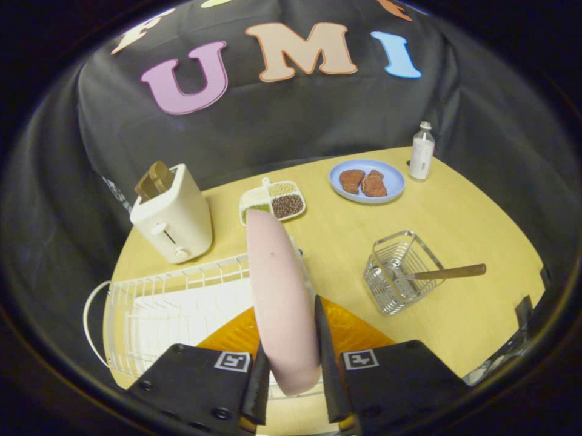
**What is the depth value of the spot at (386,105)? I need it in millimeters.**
620

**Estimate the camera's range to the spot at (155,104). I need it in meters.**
0.441

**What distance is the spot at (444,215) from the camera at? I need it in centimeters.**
39.9

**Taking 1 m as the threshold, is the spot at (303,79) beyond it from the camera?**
nope

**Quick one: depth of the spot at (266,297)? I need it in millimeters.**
85

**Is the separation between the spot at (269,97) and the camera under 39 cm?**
nope

